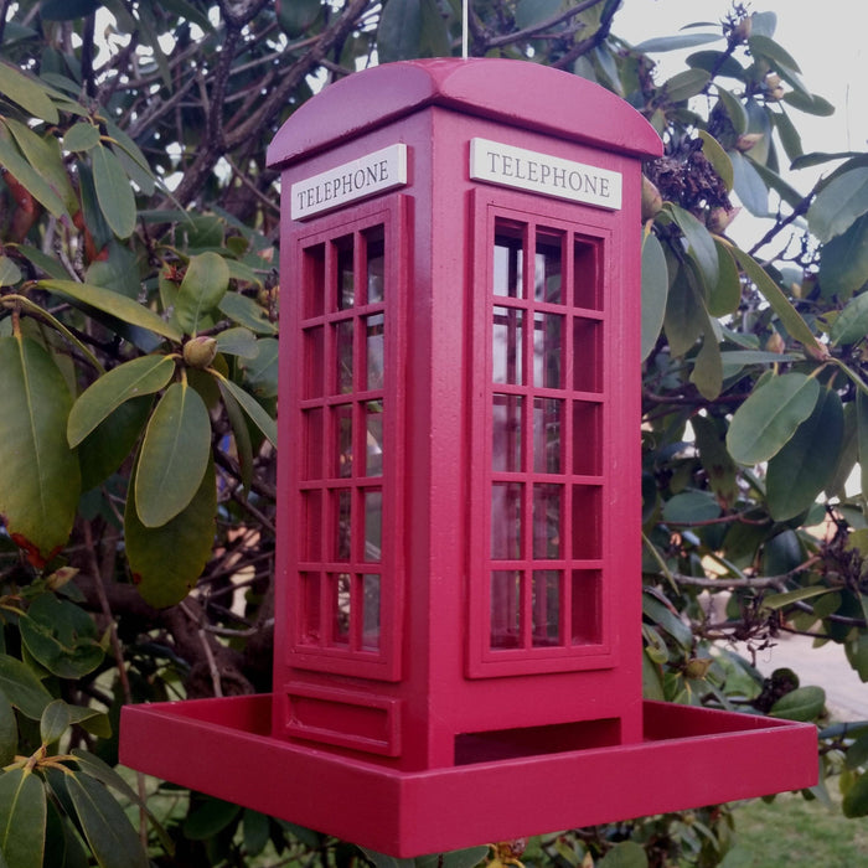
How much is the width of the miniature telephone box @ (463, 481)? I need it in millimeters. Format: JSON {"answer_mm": 116}
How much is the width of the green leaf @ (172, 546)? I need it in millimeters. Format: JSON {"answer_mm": 36}
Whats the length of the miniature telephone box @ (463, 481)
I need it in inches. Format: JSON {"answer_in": 10.1}
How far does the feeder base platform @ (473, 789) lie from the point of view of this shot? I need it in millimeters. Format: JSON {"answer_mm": 524}
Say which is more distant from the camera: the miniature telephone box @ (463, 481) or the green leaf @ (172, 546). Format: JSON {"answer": "green leaf"}
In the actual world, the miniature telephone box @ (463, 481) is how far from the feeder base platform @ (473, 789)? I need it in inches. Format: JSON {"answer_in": 4.1}
